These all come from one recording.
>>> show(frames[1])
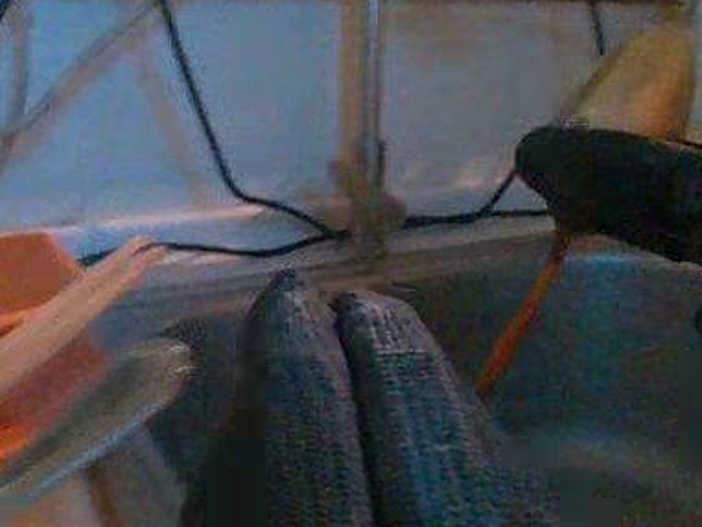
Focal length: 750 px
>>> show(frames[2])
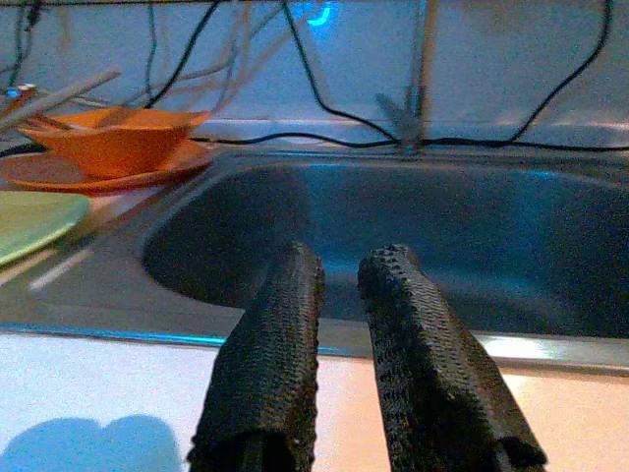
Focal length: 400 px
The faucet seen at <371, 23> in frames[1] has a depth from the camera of 0.542 meters.
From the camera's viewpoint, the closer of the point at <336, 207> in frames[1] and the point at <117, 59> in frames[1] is the point at <117, 59> in frames[1].
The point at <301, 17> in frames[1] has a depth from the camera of 0.528 meters.
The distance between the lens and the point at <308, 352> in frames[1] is 0.075 meters.
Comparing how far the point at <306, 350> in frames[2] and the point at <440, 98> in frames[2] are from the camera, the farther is the point at <440, 98> in frames[2].
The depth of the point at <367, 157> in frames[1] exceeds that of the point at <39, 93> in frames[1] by 0.112 meters.
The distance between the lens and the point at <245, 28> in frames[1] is 0.509 meters.
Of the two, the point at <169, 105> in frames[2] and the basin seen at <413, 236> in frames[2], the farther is the point at <169, 105> in frames[2].
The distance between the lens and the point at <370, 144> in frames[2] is 0.547 meters.
